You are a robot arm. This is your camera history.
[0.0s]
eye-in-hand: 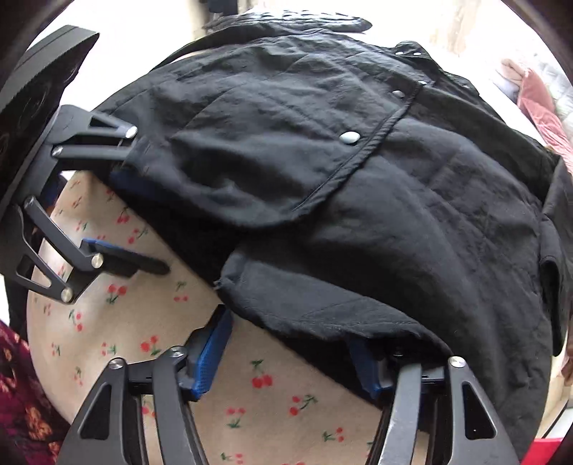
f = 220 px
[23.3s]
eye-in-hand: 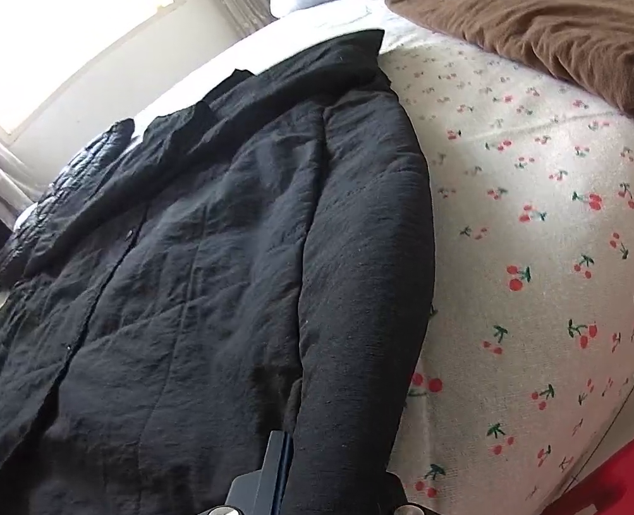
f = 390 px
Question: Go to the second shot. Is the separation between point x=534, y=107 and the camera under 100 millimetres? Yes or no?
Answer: no

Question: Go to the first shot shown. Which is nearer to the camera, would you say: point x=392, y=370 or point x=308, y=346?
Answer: point x=392, y=370

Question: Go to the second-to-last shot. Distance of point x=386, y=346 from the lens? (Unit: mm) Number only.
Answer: 78

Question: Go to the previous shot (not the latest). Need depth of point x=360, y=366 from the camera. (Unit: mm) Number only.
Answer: 78

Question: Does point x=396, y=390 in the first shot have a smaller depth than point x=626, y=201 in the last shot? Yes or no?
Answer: yes

